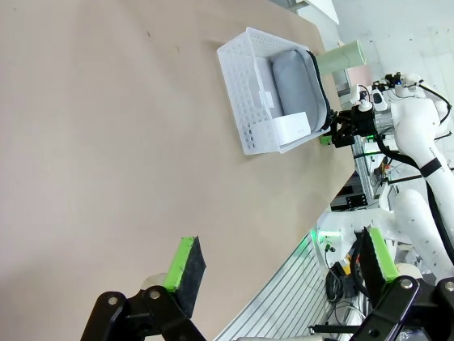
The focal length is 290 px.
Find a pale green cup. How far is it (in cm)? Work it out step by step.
Location: (344, 57)
Edge pixels: (337, 48), (344, 70)
Size in pixels = √((344 − 337)² + (70 − 48)²) = 23 px
Physical size ≈ 7.5 cm
Distance from the camera = focal length × physical size ÷ size in pixels = 290 × 7.5 ÷ 23 = 94.6 cm
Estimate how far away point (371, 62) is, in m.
2.755
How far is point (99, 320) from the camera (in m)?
0.074
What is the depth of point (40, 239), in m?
0.207
